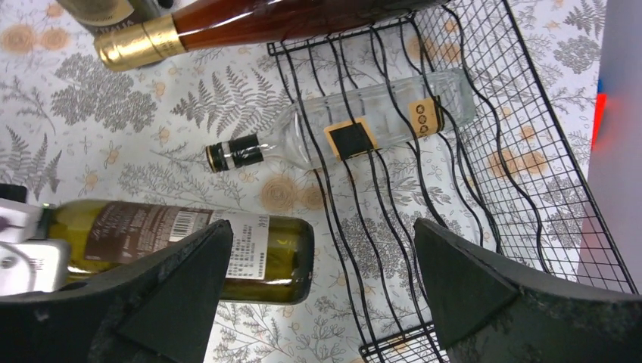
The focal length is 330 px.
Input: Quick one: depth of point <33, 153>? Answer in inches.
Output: 14.5
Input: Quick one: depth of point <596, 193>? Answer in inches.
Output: 16.5
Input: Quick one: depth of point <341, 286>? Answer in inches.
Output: 14.5
